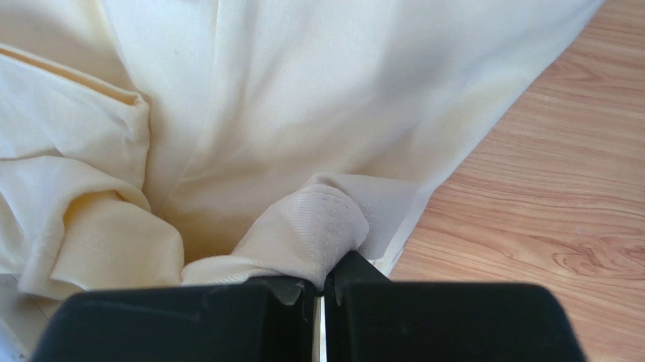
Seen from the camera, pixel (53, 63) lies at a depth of 17.1 cm.
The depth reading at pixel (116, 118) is 17.9 cm.
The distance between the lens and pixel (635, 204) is 15.2 cm.
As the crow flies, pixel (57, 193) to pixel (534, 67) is 22.1 cm.
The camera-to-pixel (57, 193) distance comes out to 17.2 cm.
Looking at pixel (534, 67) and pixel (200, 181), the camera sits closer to pixel (534, 67).
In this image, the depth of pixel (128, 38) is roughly 15.8 cm.
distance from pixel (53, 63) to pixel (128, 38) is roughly 4.6 cm
